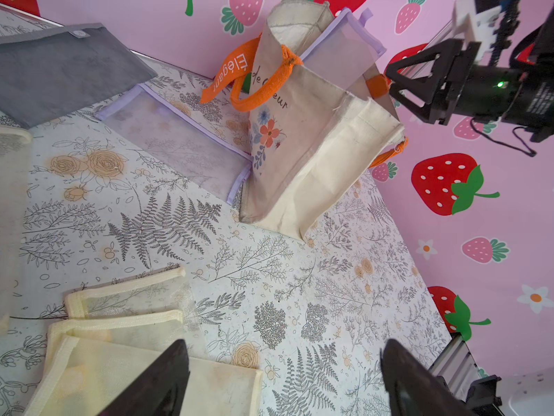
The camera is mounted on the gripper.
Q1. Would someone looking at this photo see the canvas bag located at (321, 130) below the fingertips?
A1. no

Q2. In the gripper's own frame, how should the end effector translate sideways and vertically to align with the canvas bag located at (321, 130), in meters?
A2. right: 0.041 m; up: 0.044 m

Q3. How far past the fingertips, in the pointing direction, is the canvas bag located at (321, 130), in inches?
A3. 9.8 in

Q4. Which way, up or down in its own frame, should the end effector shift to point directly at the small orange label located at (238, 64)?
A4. up

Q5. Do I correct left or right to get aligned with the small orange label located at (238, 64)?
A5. left

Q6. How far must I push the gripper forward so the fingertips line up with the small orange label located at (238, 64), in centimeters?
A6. 38.8 cm

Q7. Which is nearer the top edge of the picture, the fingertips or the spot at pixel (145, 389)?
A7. the fingertips

